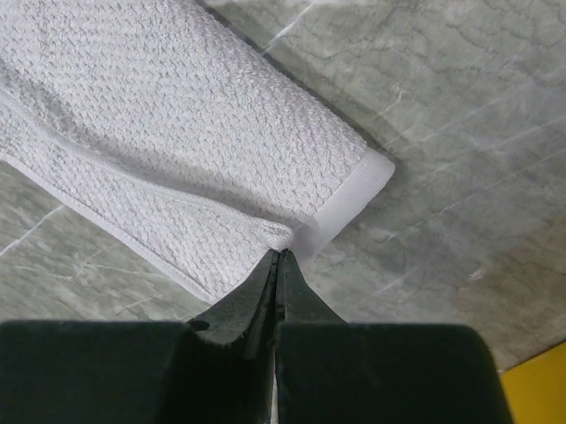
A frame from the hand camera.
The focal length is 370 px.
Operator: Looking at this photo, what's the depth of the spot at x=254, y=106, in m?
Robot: around 0.152 m
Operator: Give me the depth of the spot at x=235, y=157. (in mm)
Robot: around 166 mm
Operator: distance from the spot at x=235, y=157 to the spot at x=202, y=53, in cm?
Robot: around 4.5 cm
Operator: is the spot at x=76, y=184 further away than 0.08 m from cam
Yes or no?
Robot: yes
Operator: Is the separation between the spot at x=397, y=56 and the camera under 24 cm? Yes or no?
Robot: yes
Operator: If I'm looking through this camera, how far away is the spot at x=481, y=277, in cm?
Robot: around 16.7 cm
